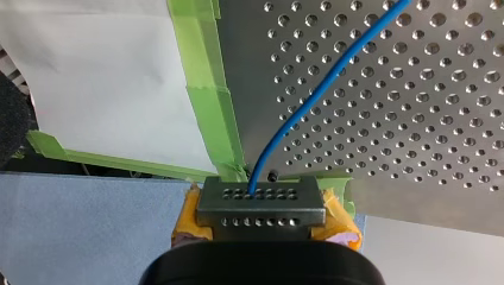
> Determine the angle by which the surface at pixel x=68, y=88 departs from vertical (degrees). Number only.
83
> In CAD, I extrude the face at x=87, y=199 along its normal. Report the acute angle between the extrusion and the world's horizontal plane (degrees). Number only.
64
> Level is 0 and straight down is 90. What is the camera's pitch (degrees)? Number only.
37
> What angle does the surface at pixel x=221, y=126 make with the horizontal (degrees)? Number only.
5
